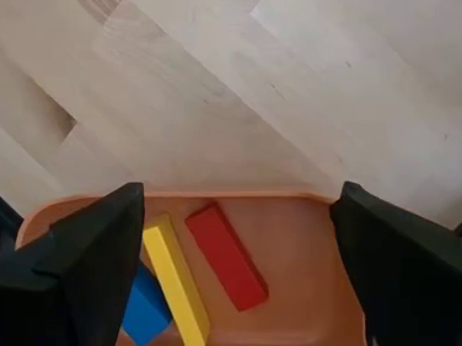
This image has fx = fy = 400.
Do we move right or left to line up with the orange tray at 313,271?
(a) right (b) left
(a) right
The orange tray at 313,271: how far above or below the gripper axis, as the wrist camera sees it?
(a) down 141 millimeters (b) up 141 millimeters
(a) down 141 millimeters
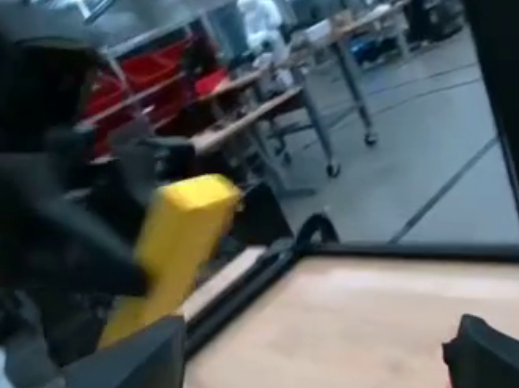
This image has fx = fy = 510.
Do we move right or left to line up with the yellow block?
(a) right (b) left
(b) left
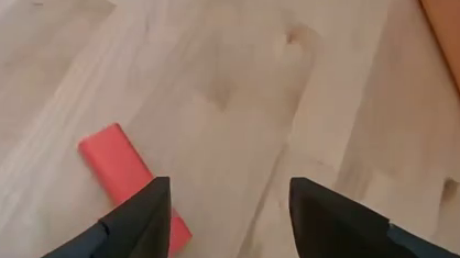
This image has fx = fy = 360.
Do we move right or left to line up with the red block?
(a) left (b) right
(a) left
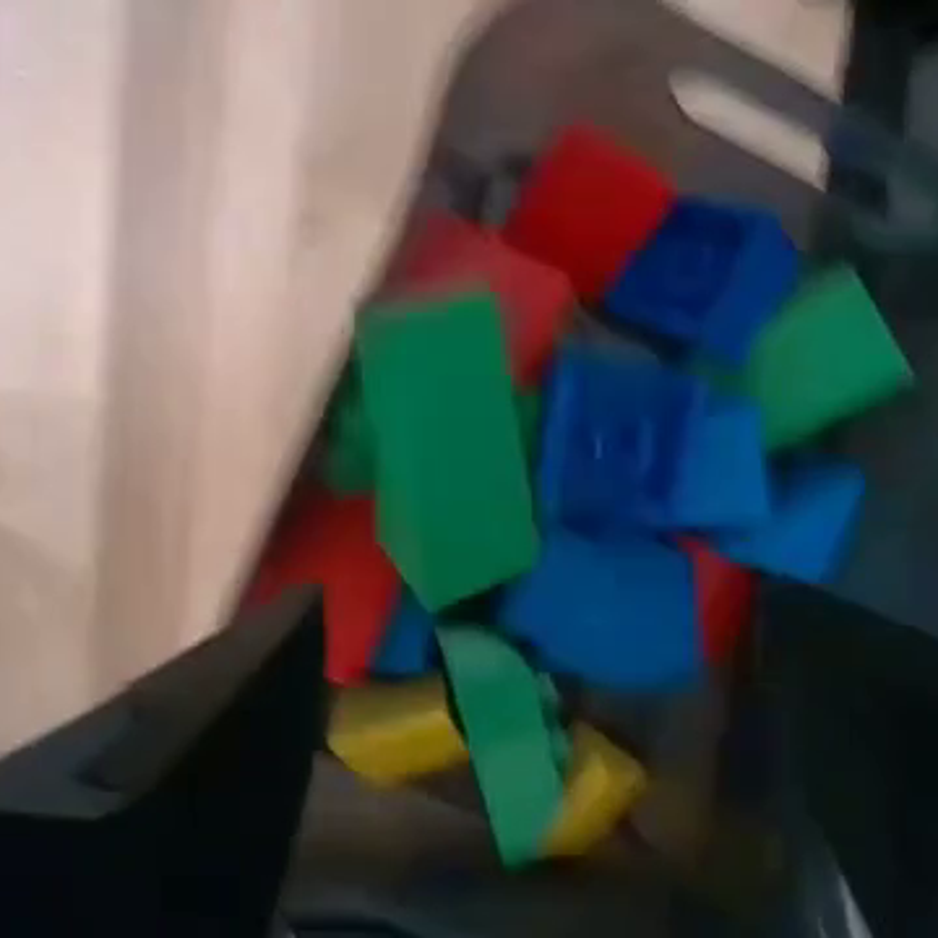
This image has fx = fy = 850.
Do we move right or left to line up with the longer green brick at 452,446?
(a) right (b) left
(b) left
